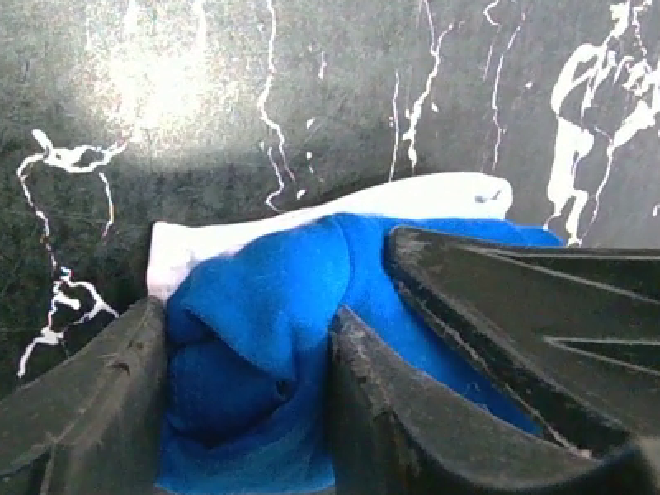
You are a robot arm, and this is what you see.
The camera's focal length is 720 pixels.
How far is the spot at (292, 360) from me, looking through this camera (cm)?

13.3 cm

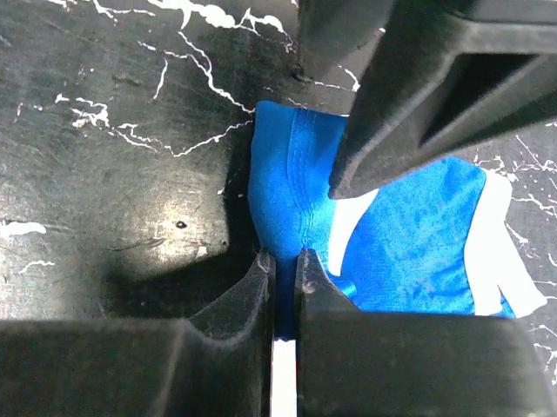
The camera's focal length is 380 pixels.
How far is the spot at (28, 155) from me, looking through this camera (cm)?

12.9 cm

